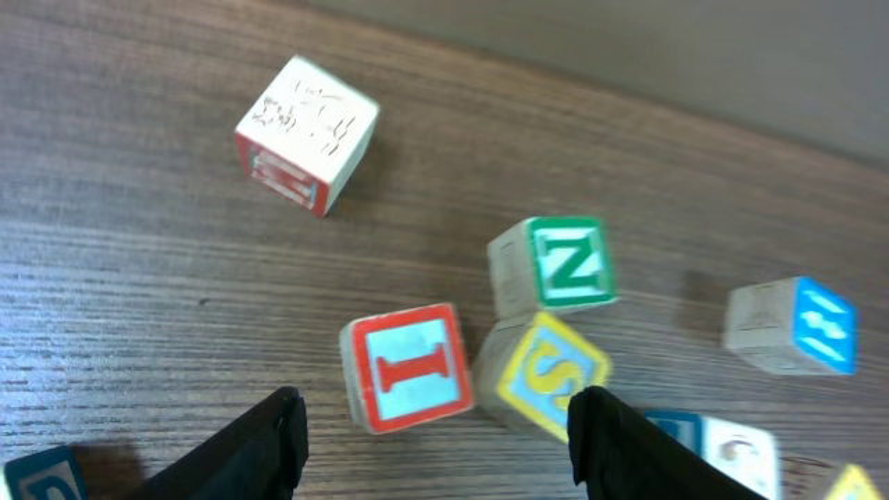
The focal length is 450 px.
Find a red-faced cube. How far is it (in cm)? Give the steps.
Pixel: (409, 388)
Edge pixels: (393, 313), (416, 423)
Span in pixels = √((416 - 393)² + (423 - 313)²) = 112 px
Actual span ≈ 3.0 cm
Distance = focal length × actual span / span in pixels = 450 × 3.0 / 112 = 12.1 cm
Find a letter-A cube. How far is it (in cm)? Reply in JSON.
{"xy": [303, 131], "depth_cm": 13.2}
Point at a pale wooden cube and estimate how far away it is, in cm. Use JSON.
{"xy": [538, 363], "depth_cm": 13.4}
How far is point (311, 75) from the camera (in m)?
0.137
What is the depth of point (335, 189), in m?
0.145
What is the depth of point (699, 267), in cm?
20.9
